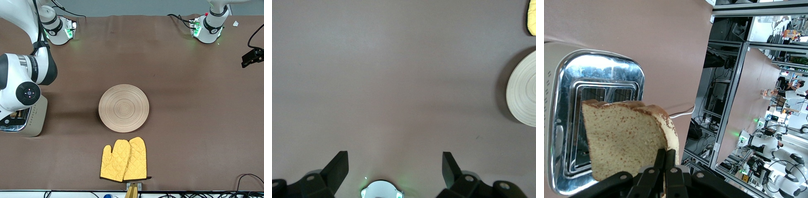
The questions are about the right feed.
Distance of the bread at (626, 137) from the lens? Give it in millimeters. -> Approximately 189mm.
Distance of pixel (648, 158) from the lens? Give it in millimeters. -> Approximately 176mm.
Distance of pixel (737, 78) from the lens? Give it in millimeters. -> Approximately 1270mm.
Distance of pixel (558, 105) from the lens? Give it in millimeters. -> Approximately 214mm.
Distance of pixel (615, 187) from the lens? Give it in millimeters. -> Approximately 99mm.
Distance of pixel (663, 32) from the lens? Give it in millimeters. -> Approximately 546mm.
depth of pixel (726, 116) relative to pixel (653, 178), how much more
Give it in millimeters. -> Approximately 1244mm.
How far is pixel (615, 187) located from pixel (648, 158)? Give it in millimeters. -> Approximately 78mm.
